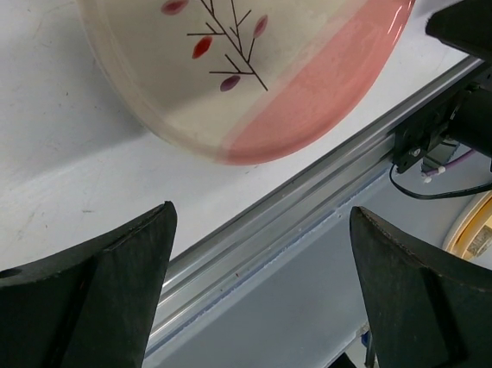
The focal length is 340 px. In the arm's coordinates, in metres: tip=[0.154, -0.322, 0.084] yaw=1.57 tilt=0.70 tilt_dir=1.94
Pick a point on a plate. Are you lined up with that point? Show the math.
Plate: at (240, 60)
Where the gripper would land if lowered straight down: (190, 144)
Error right in the picture ≈ 0.038 m
Error up in the picture ≈ 0.040 m
Picture right, in the arm's axes = (cos(yaw), sin(yaw)) = (cos(1.57), sin(1.57)) = (0.001, 1.000)
Picture up, in the arm's axes = (-sin(yaw), cos(yaw)) = (-1.000, 0.001)
Move = error right · picture right + error up · picture up = 0.038 · (0.001, 1.000) + 0.040 · (-1.000, 0.001) = (-0.040, 0.038) m
New position = tip + move = (0.154, -0.322) + (-0.040, 0.038) = (0.114, -0.284) m
Distance to move = √((-0.040)² + 0.038²) = 0.055 m
Lined up (within 0.02 m)? 0.055 ≥ 0.02, so no
